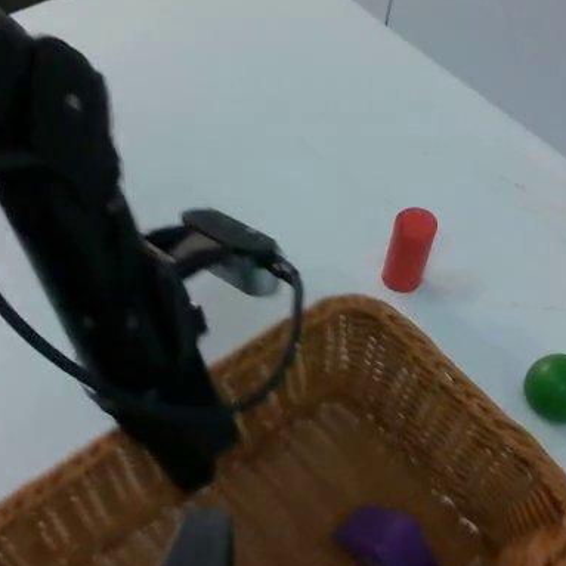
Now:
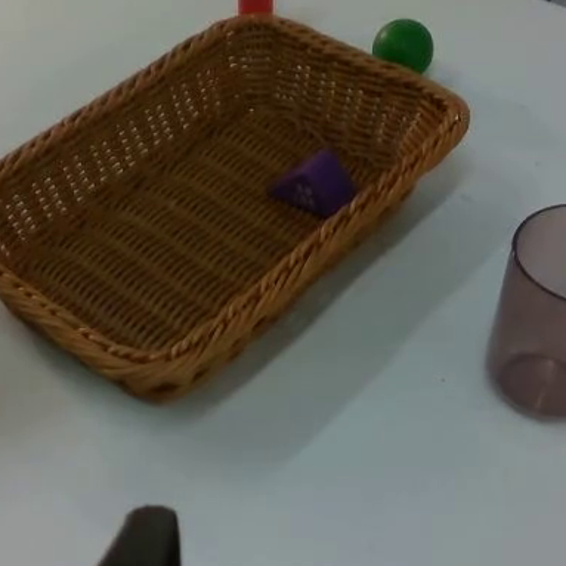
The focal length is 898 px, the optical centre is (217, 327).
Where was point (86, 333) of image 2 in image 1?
out of view
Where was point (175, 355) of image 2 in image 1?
out of view
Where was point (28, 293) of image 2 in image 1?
out of view
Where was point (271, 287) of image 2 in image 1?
out of view
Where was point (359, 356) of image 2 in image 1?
out of view
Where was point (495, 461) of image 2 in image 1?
out of view
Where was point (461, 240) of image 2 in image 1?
out of view
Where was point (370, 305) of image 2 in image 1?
out of view
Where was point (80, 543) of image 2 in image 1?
out of view
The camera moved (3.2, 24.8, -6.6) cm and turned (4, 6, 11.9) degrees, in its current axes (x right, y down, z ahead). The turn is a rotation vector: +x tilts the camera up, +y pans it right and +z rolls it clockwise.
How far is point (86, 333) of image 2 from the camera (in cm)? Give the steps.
In image 1: out of view, so can't triangulate
Depth ≈ 44.6 cm
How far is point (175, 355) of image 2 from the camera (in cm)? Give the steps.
In image 1: out of view, so can't triangulate
Depth ≈ 42.8 cm
